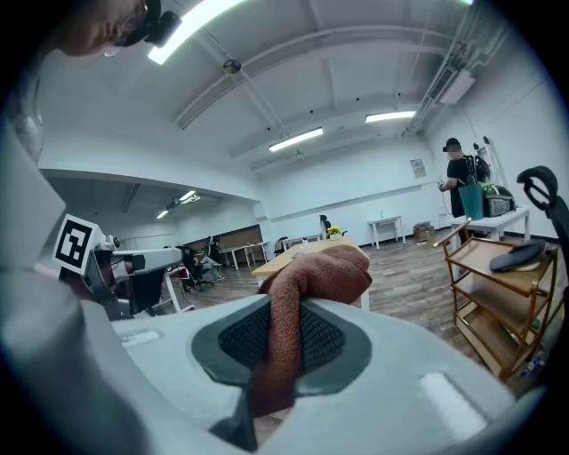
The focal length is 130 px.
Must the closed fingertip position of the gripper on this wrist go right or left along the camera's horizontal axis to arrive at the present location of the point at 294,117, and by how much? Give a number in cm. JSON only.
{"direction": "right", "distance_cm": 18.8}

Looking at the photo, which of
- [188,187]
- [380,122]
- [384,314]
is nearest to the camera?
[384,314]

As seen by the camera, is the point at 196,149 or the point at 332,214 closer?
the point at 196,149

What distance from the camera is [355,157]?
3.336 metres

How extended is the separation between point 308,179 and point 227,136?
2484mm

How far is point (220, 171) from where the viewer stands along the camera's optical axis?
9.087ft

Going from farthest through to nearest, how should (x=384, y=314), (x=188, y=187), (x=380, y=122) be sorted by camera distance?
(x=380, y=122), (x=188, y=187), (x=384, y=314)

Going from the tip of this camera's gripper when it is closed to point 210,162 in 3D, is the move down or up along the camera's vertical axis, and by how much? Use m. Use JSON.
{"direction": "up", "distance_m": 1.509}

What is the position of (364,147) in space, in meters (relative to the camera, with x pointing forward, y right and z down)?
(3.209, 2.239, -2.381)

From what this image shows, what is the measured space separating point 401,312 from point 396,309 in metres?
0.068

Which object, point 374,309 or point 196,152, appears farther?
point 196,152

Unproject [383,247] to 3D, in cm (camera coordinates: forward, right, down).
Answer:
(305.8, 254.3, 47.8)

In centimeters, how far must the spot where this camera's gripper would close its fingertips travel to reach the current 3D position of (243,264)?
532.8

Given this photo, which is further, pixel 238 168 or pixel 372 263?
pixel 238 168

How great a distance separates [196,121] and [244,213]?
321.0 cm

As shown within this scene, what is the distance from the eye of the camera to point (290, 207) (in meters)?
4.122

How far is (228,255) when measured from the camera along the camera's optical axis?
5.229 m

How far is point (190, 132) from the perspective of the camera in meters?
2.028

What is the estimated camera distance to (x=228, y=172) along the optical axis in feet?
9.806

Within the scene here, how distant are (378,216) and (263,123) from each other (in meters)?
3.792

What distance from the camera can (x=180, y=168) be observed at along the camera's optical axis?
6.047ft

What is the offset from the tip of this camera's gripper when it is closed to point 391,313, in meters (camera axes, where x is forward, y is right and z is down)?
(0.862, 1.019, 0.758)

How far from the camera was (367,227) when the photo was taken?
3.509 meters

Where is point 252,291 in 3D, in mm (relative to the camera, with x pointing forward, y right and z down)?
(2341, -646, 1158)

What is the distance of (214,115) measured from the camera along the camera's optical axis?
6.300 feet

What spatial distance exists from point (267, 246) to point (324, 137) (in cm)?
372.3

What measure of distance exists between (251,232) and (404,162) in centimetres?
538.8
